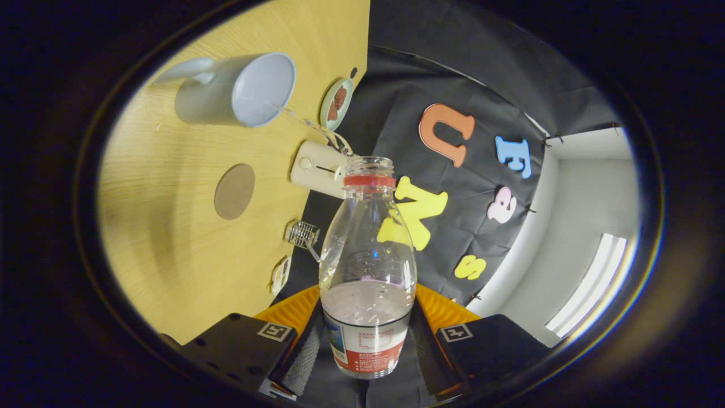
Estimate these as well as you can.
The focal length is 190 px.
Out of the small dish located at column 336, row 104 and the bottle located at column 367, row 266, the one further from the camera is the small dish.
Out of the round coaster located at column 234, row 191 and the pale box located at column 318, row 169, the one further from the camera is the pale box.
Out of pixel column 457, row 251 and the thin stream located at column 308, row 122, the one further from the camera is pixel column 457, row 251.
Out of pixel column 358, row 169 and pixel column 299, row 238, the one further from the camera is pixel column 299, row 238.
